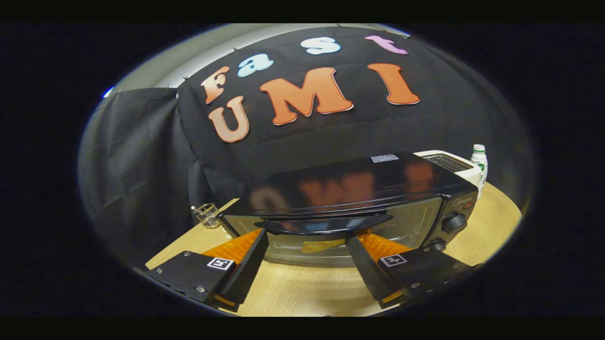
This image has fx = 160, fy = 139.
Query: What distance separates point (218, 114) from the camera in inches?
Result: 31.6 in
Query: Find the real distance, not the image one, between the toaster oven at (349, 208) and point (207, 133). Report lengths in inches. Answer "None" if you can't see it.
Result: 40.9 in
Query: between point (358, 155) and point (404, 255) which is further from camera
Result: point (358, 155)
